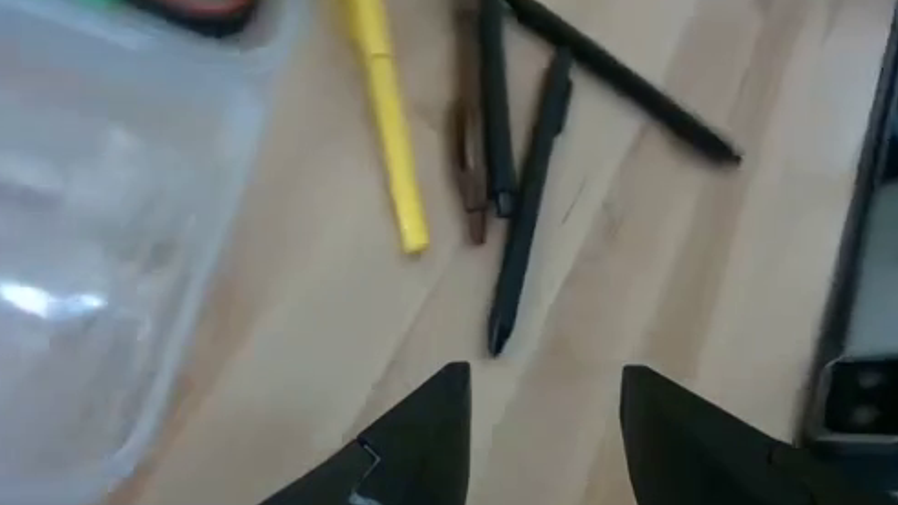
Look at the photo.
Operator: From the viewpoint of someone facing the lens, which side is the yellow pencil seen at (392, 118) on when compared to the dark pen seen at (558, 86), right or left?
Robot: right
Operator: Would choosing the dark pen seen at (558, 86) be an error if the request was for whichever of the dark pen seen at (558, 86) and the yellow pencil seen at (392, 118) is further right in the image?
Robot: no
